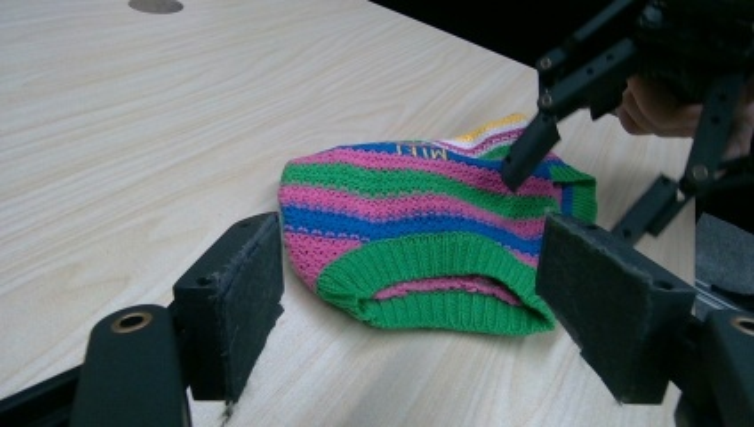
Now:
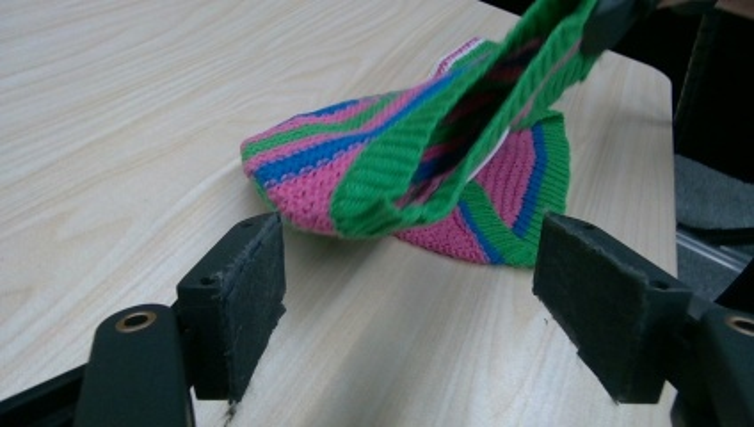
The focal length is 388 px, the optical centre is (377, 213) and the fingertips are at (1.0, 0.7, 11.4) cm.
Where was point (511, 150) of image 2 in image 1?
[537, 202]
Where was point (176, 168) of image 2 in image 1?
[245, 189]
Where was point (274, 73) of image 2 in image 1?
[329, 114]
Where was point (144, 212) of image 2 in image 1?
[218, 224]
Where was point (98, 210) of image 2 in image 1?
[181, 219]
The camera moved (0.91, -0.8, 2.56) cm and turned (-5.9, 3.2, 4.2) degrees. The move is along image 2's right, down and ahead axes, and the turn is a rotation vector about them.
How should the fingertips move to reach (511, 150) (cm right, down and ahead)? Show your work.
Match in image 1: (537, 202)
Lens distortion: small
Corrected for the turn = (537, 202) rotated by (5.9, -3.2, -4.2) degrees = (511, 152)
Parallax in y = 152 - 150 = 2 px, too small to triangulate
Depth by eye ~ 23.1 cm
Right of the camera = (x - centre x) * depth / focal length = (511 - 377) * 23.1 / 388 = 8.0 cm
Down from the camera = (y - centre y) * depth / focal length = (150 - 213) * 23.1 / 388 = -3.8 cm
Offset = (right, down, depth) - fingertips = (8.0, -3.8, 23.1) - (1.0, 0.7, 11.4) = (7.0, -4.5, 11.7) cm
Between the fingers? no
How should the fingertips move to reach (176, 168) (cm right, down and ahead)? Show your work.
Match in image 1: (245, 189)
Lens distortion: small
Corrected for the turn = (245, 189) rotated by (5.9, -3.2, -4.2) degrees = (216, 158)
Parallax in x = 216 - 176 = 40 px
Pixels from centre = 216 - 377 = -161 px
Depth = (focal length * move right - pixels from centre * move ahead) / parallax = (388 * 0.91 - (-161) * 2.56) / 40 = (353.08 - (-412.16)) / 40 = 765.24 / 40 = 19.1 cm
Right of the camera = (x - centre x) * depth / focal length = (176 - 377) * 19.1 / 388 = -9.9 cm
Down from the camera = (y - centre y) * depth / focal length = (168 - 213) * 19.1 / 388 = -2.2 cm
Offset = (right, down, depth) - fingertips = (-9.9, -2.2, 19.1) - (1.0, 0.7, 11.4) = (-10.9, -2.9, 7.7) cm
Between the fingers? no
